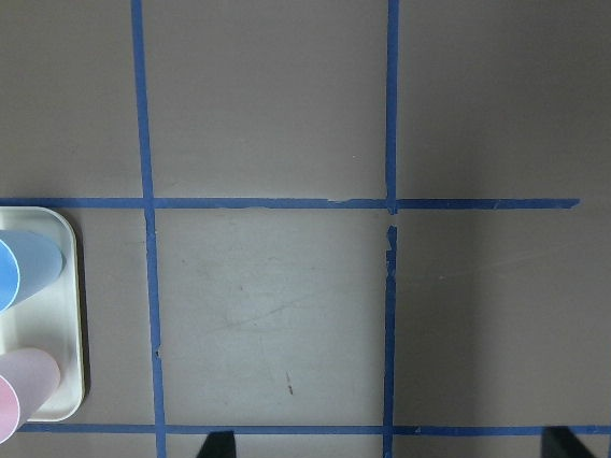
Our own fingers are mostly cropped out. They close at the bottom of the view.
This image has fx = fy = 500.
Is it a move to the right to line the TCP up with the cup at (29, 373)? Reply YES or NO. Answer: NO
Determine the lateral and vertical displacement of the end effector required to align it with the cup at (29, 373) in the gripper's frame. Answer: left by 31.2 centimeters, then down by 8.3 centimeters
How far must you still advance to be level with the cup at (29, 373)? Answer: 29.5 centimeters
